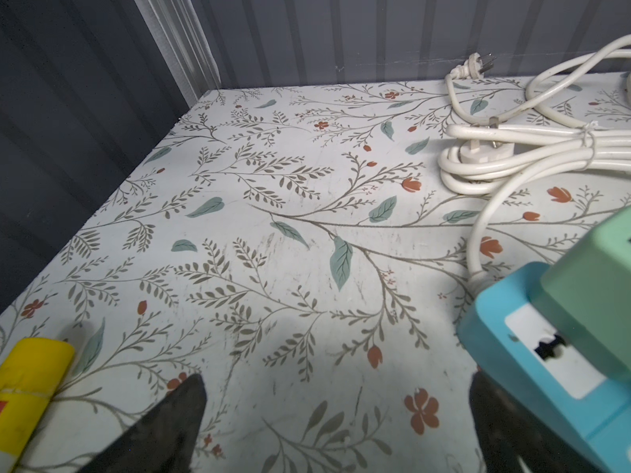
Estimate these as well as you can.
**Out of point column 601, row 305 and point column 441, row 270, which one is the farther away?**
point column 441, row 270

**Estimate how far from the lens point column 288, row 317 is. [inches] A rough figure will do. Number only.**
6

**What's the distance between point column 288, row 317 and the blue strip at column 531, row 369 in inches? A rough figure will do. Number only.**
5

**Camera-to-blue strip at column 531, row 369 range in inches? A rough figure will do. Number only.**
4

